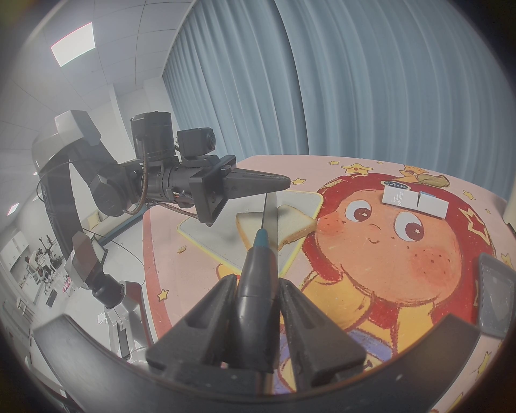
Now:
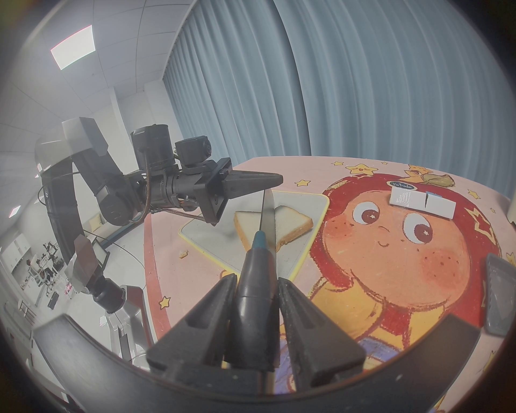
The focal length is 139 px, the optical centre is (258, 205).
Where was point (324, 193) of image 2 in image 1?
[319, 191]
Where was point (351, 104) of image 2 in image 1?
[349, 104]
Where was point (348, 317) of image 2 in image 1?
[337, 309]
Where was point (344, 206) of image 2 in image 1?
[337, 204]
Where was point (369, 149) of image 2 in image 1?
[366, 149]
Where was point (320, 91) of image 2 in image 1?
[319, 91]
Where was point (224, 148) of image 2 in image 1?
[223, 146]
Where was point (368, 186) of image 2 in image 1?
[362, 185]
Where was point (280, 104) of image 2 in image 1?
[279, 103]
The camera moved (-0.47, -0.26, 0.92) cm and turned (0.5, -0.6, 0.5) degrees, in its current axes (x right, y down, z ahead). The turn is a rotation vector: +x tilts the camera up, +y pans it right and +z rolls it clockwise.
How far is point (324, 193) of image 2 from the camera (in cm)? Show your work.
Same point in image 1: (319, 191)
Lens distortion: small
With the camera's turn undone = (319, 191) rotated by (-0.5, 0.6, -0.5) degrees = (321, 192)
Shift in x = 321 - 324 = -3 px, too small to triangulate
Depth by eye ≈ 26.1 cm
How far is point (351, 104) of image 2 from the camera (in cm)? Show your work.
Same point in image 1: (349, 104)
Lens distortion: too large to triangulate
Depth by eye ≈ 61.8 cm
